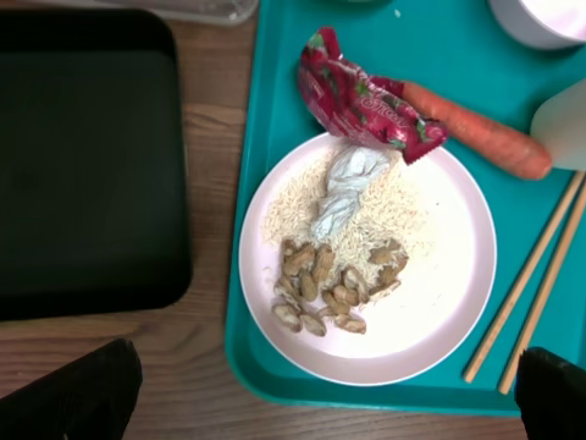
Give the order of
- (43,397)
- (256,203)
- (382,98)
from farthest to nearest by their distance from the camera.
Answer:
1. (256,203)
2. (382,98)
3. (43,397)

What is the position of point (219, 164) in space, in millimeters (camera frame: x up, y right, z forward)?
(41, -53, 296)

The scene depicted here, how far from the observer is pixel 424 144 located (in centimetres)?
23.2

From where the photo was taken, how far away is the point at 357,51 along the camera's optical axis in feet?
0.958

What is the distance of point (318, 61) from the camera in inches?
9.46

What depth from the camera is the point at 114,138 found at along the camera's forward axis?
290 millimetres

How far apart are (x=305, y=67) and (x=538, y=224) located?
0.722ft

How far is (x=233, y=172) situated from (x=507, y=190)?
21.3 centimetres

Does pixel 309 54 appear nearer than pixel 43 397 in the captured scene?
No

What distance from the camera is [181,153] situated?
0.959 ft

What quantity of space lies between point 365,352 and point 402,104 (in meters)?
0.181

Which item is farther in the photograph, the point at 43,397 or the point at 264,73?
the point at 264,73

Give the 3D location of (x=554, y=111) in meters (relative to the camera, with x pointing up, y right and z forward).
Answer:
(0.076, 0.185, 0.262)

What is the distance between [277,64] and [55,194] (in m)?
0.182

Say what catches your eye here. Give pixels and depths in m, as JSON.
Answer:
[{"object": "black tray", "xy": [53, 159], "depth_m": 0.290}, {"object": "red-and-silver wrapper", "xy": [359, 102], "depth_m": 0.231}, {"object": "orange carrot", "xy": [481, 130], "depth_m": 0.274}]

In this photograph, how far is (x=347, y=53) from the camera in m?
0.292

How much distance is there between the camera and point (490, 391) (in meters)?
0.304

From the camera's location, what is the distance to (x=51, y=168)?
0.290 metres
